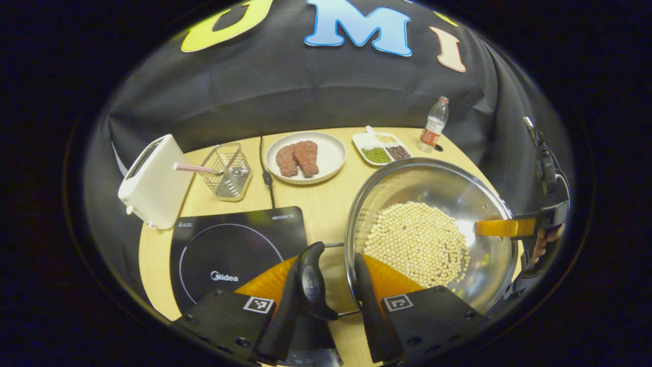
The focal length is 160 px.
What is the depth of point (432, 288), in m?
0.061
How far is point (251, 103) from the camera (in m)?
0.409
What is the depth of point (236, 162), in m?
0.359
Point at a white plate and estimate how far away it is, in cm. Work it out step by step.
Location: (331, 151)
Endpoints: (266, 158), (345, 158)
Apparent size = 345 - 266 = 79 px
True size ≈ 21.6 cm
Distance from the camera = focal length × true size / apparent size = 160 × 21.6 / 79 = 43.7 cm
